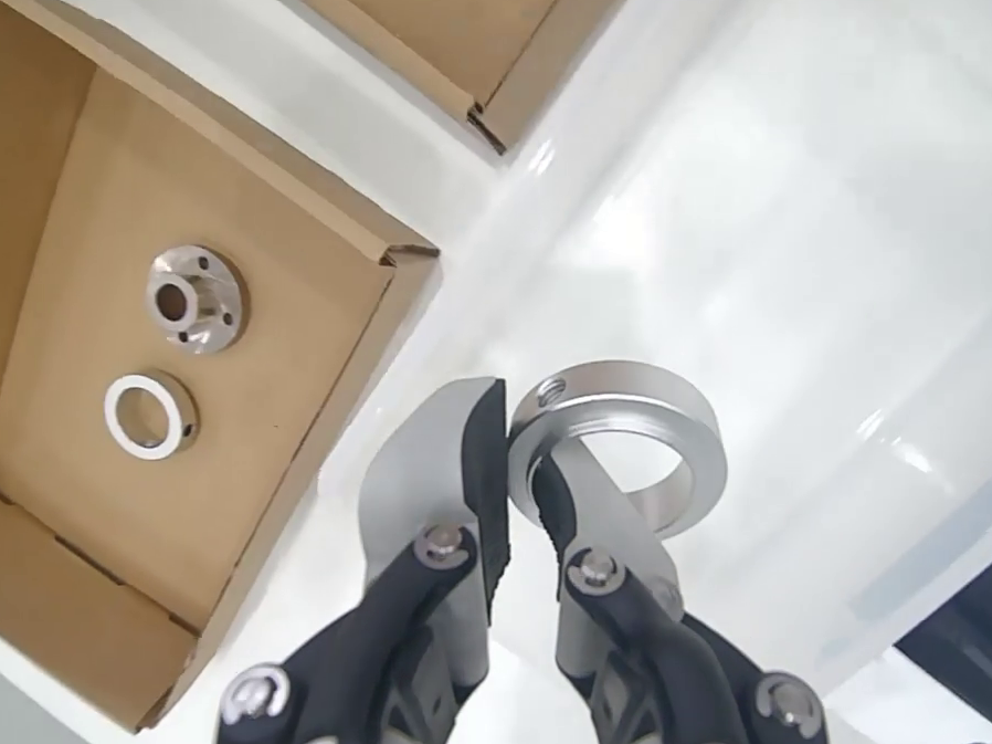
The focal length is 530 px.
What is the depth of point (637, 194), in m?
0.237
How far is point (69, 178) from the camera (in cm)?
27.2
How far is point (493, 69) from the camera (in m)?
0.228
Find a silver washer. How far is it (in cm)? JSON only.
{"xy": [197, 297], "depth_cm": 25.9}
